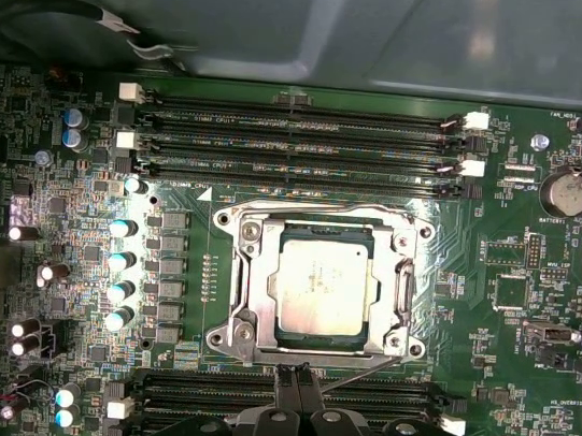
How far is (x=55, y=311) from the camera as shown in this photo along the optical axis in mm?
190

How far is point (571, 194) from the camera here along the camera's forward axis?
0.674ft

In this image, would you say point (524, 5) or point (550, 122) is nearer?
point (524, 5)

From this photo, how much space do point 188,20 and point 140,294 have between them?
118mm

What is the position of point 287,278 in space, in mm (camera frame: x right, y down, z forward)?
(-2, 28, 192)

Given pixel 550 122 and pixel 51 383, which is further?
pixel 550 122

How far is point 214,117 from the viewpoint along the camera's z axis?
197 millimetres

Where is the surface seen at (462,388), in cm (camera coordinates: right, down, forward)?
(8.4, 8.4, 20.7)

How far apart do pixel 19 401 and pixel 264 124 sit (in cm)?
16.9

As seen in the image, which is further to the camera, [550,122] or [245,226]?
[550,122]

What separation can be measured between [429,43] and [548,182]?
0.102 m

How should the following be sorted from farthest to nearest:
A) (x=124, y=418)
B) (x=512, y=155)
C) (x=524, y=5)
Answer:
(x=512, y=155) → (x=124, y=418) → (x=524, y=5)

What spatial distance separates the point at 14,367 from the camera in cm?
18.8

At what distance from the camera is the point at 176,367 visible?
0.639 feet

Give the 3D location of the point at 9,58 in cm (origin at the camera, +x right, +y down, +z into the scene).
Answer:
(-12.4, -7.0, 18.5)

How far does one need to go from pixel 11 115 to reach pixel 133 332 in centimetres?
11.4

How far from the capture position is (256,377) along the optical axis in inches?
7.71

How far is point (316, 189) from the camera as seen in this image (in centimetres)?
19.9

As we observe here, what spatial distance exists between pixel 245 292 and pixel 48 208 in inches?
3.86

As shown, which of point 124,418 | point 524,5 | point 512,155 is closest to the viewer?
point 524,5

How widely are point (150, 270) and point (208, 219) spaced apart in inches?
1.40

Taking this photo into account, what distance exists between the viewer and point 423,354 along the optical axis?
204 millimetres

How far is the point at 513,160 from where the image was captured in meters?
0.210
